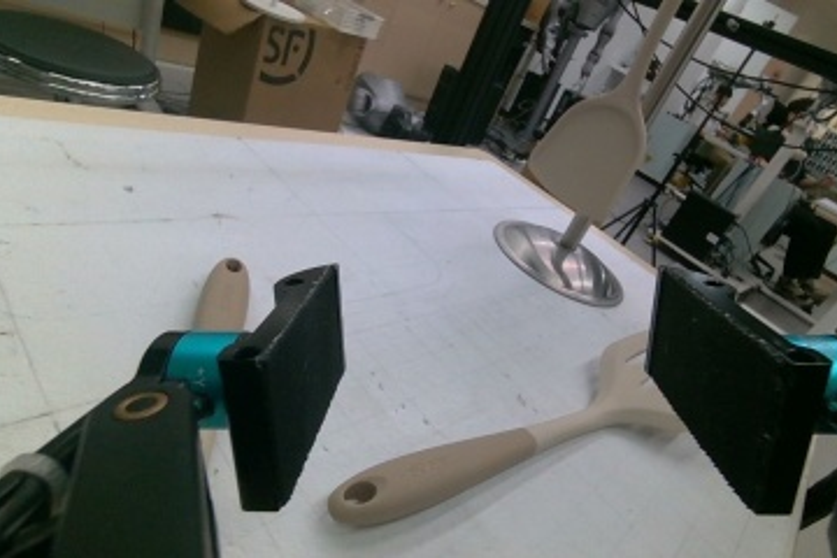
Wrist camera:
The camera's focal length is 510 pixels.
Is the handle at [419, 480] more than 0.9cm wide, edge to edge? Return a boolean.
true
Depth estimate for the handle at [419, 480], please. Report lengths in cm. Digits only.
20.6
